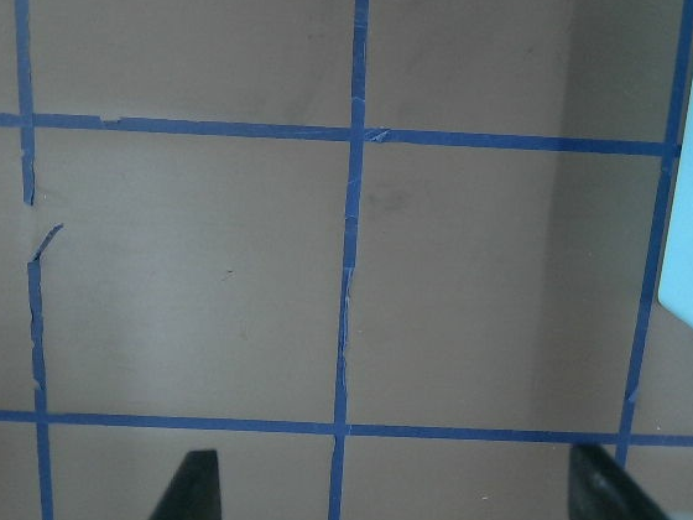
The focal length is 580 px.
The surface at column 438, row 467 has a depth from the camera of 49.0 cm.
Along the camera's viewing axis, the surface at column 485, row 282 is 45.5 cm out.
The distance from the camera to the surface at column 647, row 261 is 45.2 cm.
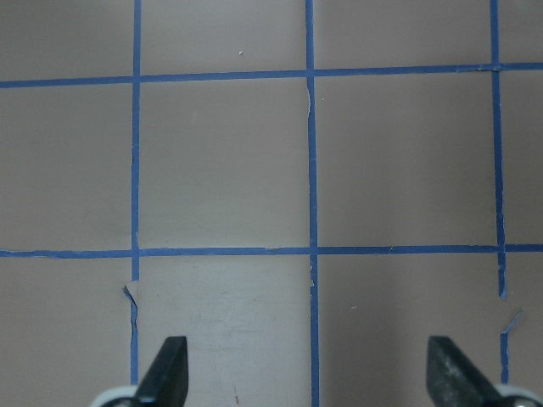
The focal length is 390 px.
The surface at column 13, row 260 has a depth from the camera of 53.8 cm.
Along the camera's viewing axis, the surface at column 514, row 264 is 50.5 cm out.
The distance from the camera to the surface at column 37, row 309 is 53.4 cm.
